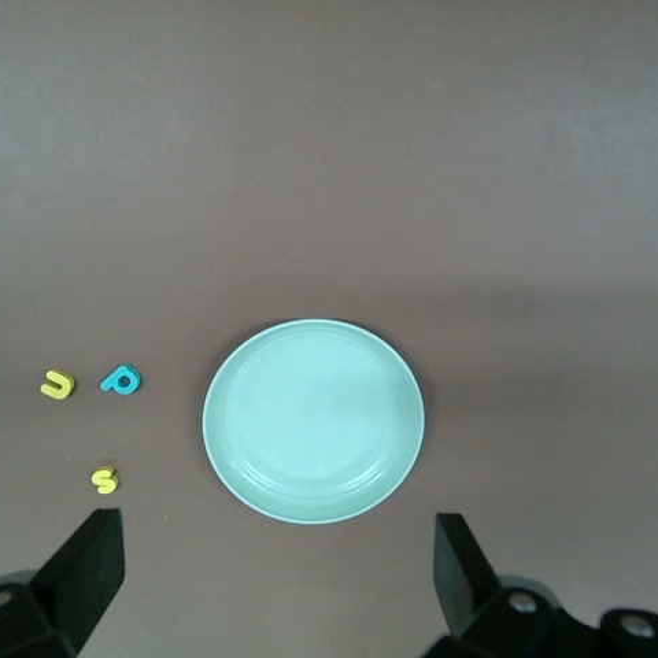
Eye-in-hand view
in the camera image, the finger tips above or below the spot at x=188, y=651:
above
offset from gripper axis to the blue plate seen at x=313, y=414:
right 0.3 in and down 2.2 in
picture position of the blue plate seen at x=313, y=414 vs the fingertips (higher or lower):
higher
